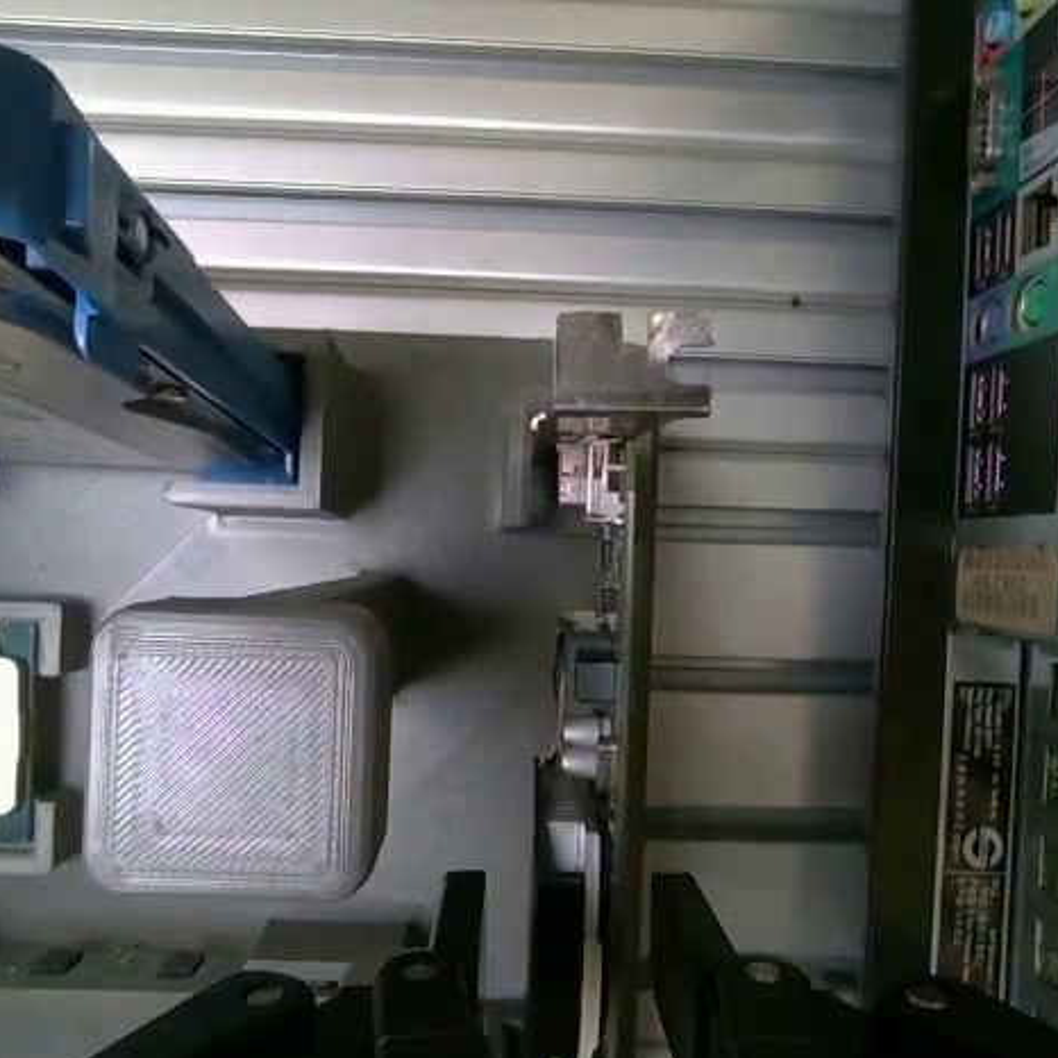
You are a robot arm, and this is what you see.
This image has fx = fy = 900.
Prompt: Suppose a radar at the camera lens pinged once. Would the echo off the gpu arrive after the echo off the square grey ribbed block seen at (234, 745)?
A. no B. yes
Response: B. yes

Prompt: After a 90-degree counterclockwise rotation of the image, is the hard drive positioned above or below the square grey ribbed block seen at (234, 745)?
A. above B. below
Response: B. below

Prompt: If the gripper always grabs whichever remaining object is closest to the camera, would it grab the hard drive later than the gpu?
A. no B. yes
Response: A. no

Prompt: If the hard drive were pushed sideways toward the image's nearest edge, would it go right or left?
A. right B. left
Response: B. left

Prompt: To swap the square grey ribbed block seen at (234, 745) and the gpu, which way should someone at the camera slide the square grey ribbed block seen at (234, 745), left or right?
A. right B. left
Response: A. right

